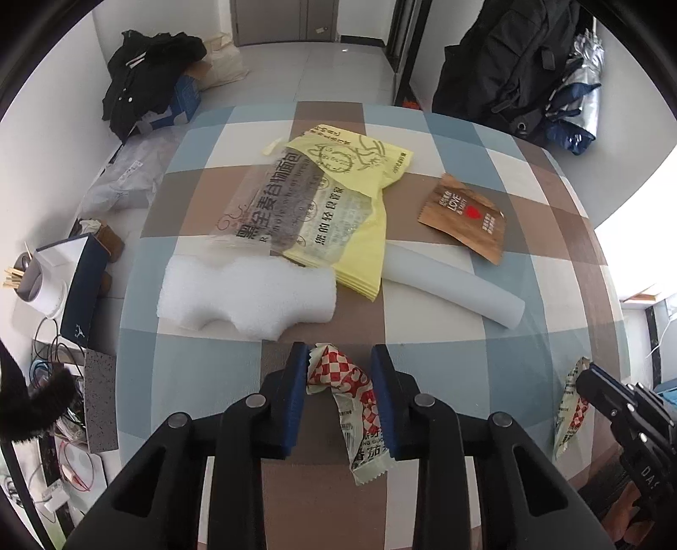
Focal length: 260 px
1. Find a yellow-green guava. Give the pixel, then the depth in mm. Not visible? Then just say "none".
none
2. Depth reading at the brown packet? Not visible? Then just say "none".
160mm.
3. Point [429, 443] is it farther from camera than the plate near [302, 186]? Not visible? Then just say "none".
none
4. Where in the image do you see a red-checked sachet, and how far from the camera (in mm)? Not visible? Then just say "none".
[351, 402], 113mm
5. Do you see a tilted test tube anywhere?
No.
